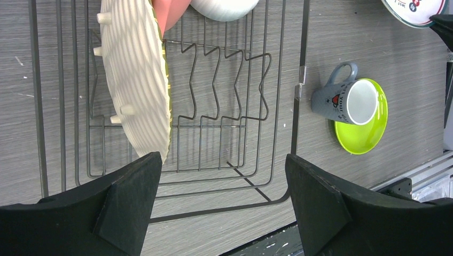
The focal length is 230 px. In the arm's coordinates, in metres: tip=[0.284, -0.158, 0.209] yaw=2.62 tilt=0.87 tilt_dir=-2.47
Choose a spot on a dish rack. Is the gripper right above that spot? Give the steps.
Dish rack: at (222, 64)
Going straight down, the gripper lands at: (168, 131)
Error right in the image ≈ 0.079 m
Error up in the image ≈ 0.099 m
Image right, in the arm's axes = (cos(yaw), sin(yaw)) = (cos(2.62), sin(2.62)) = (-0.867, 0.498)
Image up, in the arm's axes = (-sin(yaw), cos(yaw)) = (-0.498, -0.867)
Move = error right × image right + error up × image up = 0.079 × (-0.867, 0.498) + 0.099 × (-0.498, -0.867) = (-0.118, -0.046) m
Goal = tip + move = (0.284, -0.158) + (-0.118, -0.046) = (0.166, -0.204) m
Distance to move = √((-0.118)² + (-0.046)²) = 0.127 m
Lined up (within 0.02 m)? 0.127 ≥ 0.02, so no
